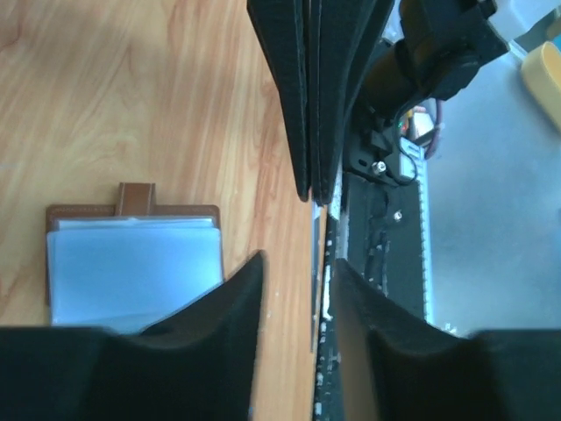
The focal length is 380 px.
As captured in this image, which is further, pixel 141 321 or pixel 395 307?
pixel 141 321

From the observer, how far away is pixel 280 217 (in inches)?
12.15

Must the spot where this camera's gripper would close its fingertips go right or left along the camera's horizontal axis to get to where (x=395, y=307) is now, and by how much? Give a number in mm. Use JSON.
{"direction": "right", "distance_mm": 21}

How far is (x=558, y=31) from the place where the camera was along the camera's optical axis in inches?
127.15

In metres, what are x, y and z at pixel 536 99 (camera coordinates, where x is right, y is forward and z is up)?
(0.464, 0.658, 0.201)

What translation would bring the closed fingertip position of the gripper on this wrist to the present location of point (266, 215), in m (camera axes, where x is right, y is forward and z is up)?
(-0.019, 0.153, 0.016)

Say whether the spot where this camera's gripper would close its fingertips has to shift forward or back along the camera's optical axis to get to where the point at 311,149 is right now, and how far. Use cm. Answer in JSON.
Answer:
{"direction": "back", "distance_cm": 4.1}

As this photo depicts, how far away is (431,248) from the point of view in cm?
38.6

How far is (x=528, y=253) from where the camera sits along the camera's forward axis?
0.487m

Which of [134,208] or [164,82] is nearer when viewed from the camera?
[134,208]

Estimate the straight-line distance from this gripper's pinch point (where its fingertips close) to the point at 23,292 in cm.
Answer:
16.0

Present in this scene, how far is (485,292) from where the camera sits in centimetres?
41.1

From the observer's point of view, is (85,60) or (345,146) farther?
(345,146)

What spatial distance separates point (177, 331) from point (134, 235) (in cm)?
17.1

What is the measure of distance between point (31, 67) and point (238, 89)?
0.146 metres

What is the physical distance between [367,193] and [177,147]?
0.184 m

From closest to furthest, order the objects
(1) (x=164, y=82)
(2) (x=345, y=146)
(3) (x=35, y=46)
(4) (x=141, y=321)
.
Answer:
(4) (x=141, y=321) < (3) (x=35, y=46) < (1) (x=164, y=82) < (2) (x=345, y=146)

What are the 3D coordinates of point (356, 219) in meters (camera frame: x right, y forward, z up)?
(0.071, 0.350, -0.009)

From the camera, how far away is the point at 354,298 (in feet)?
0.317

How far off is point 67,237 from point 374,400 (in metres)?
0.209

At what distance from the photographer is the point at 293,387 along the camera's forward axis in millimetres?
269

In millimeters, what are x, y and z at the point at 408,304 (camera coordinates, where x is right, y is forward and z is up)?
(119, 344, -88)

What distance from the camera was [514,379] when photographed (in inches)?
1.20

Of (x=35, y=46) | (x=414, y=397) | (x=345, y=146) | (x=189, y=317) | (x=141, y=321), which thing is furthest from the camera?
(x=345, y=146)

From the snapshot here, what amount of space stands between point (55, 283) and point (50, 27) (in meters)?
0.175

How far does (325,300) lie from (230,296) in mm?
218

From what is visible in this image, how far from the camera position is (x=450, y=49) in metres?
0.290
